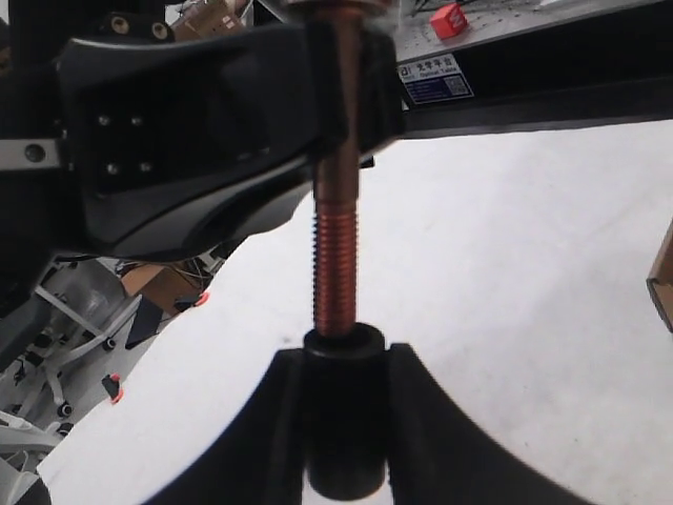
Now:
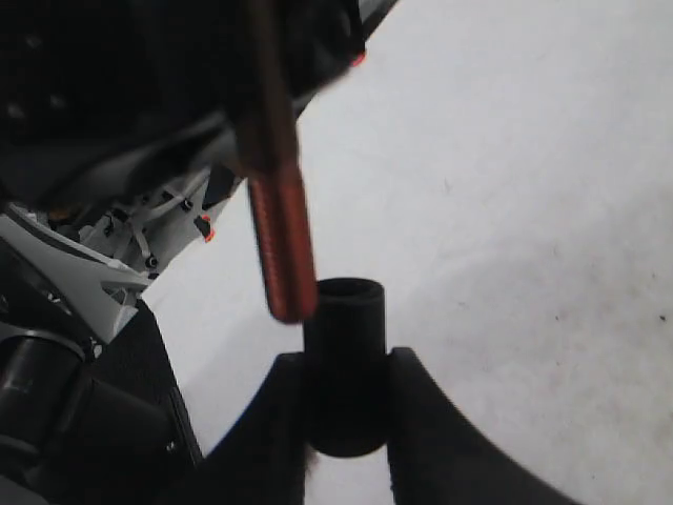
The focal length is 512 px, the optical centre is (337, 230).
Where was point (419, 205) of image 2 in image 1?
hidden
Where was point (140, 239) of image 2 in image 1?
[54, 384]
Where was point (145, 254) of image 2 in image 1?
[58, 401]
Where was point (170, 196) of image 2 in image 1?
[92, 335]
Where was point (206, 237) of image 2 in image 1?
[114, 398]
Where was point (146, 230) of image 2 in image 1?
[62, 374]
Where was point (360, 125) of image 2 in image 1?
[273, 279]
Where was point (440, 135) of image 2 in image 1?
hidden
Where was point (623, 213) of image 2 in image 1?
[497, 376]
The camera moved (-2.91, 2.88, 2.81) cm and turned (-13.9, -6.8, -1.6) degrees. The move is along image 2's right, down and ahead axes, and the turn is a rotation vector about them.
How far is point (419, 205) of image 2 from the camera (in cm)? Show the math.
Same point in image 1: hidden, so can't triangulate
Estimated depth ≈ 45.4 cm
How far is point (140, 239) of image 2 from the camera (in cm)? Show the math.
Same point in image 1: (54, 384)
Lens distortion: small
Corrected for the turn = (54, 384) rotated by (13.9, 6.8, 1.6) degrees = (136, 244)
Parallax in y = 244 - 239 = 5 px, too small to triangulate
Estimated depth ≈ 297.6 cm
